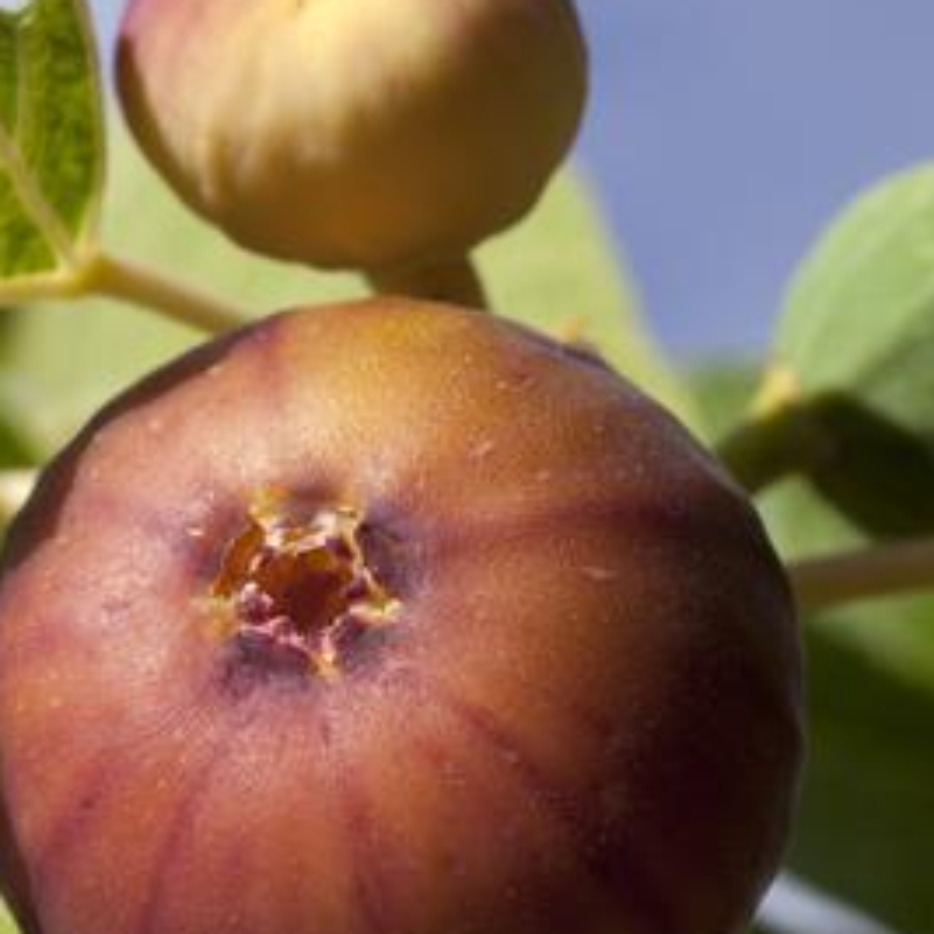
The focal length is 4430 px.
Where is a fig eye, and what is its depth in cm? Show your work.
Position in the image: (302, 582)
Endpoints: (222, 561), (397, 606)
Size in the image = √((397 - 222)² + (606 - 561)²) = 181 px
True size ≈ 1.0 cm
Distance from the camera = focal length × true size / size in the image = 4430 × 1.0 / 181 = 24.5 cm
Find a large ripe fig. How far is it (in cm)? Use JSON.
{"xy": [386, 711], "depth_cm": 24.5}
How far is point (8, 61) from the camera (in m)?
0.298
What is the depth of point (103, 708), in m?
0.251
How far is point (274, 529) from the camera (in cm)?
25.3
